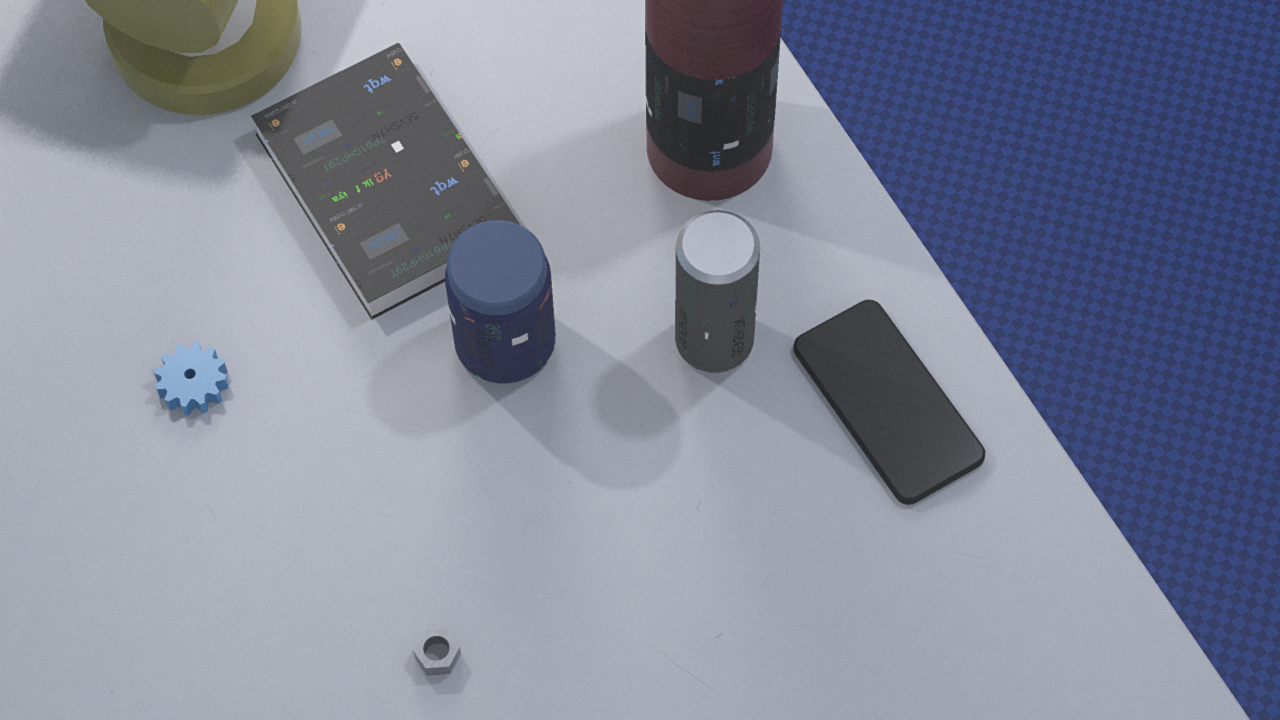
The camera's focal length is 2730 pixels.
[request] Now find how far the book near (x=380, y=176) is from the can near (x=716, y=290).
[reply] about 0.9 feet
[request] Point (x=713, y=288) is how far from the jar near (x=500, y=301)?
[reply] about 0.4 feet
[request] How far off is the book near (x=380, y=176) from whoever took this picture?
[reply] about 6.1 feet
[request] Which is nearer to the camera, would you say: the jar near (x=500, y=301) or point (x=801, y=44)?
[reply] the jar near (x=500, y=301)
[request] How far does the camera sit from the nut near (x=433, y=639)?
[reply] about 5.7 feet
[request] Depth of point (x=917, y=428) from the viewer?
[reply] about 5.9 feet
